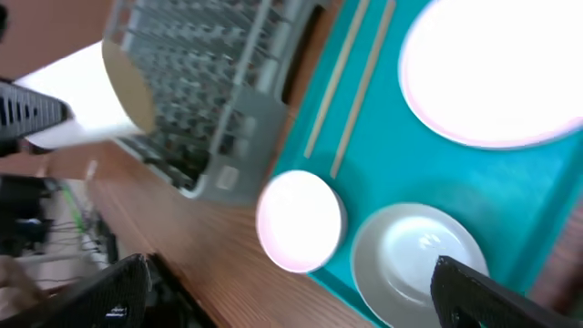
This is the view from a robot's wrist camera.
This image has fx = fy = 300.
Prompt: Going 8cm along the direction the fingers point: short of the plate @ column 410, row 233 still? (Y/N)
Response: Y

Prompt: Is the plate @ column 410, row 233 on the left or right of the gripper as seen in the photo?
Response: right

